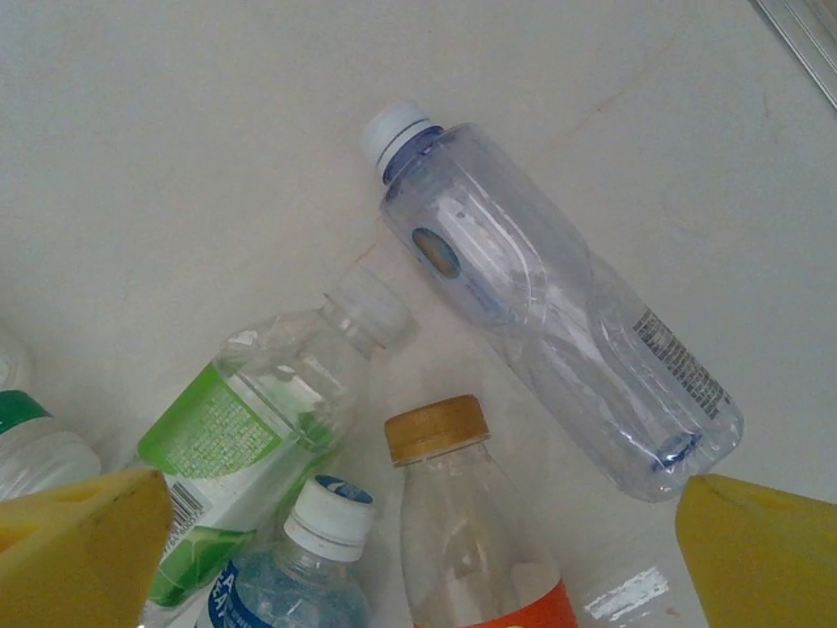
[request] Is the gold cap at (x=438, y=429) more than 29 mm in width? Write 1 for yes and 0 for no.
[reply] 0
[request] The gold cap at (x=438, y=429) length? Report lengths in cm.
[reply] 4 cm
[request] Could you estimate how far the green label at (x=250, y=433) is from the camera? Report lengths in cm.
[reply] 18 cm
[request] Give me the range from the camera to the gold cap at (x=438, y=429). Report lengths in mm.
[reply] 191 mm
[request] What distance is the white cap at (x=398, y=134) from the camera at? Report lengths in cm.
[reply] 20 cm
